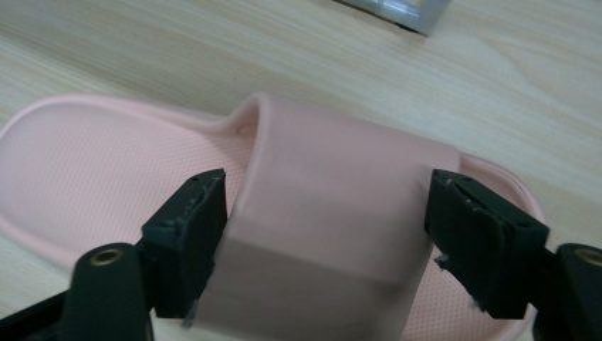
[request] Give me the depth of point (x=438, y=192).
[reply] Maybe 9 cm.
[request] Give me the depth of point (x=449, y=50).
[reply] Maybe 18 cm.
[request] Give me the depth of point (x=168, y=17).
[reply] Maybe 19 cm.
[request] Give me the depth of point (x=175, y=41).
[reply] Maybe 19 cm.
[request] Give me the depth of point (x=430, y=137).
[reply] Maybe 17 cm.
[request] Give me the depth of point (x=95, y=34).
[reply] Maybe 19 cm.
